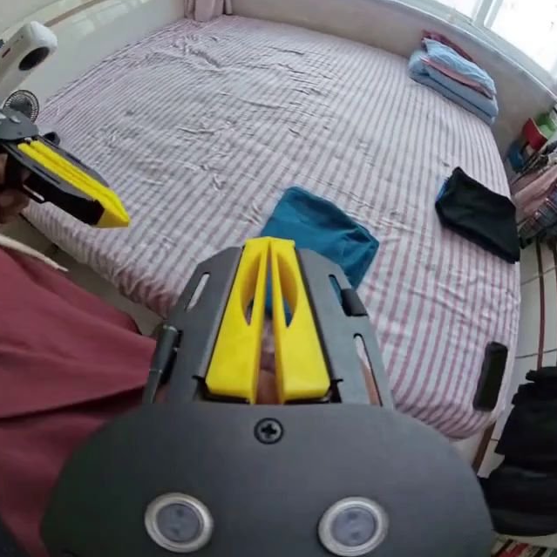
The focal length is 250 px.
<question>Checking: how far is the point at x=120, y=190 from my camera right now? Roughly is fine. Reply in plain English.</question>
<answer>Around 0.60 m.</answer>
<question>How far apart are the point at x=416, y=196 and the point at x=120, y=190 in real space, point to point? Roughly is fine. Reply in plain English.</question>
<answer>I get 0.89 m.</answer>
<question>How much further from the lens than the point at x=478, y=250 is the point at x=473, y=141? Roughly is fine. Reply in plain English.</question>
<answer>About 0.18 m further away.</answer>
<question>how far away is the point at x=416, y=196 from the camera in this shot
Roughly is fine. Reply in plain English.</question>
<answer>Approximately 0.65 m.</answer>
